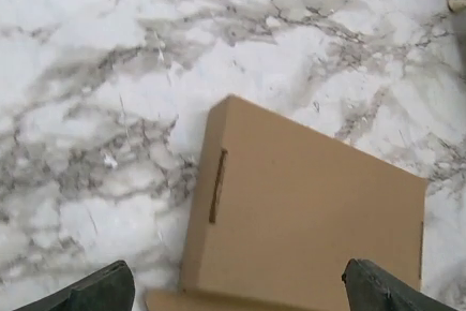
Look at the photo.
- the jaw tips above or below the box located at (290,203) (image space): below
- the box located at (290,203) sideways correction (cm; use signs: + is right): +3.0
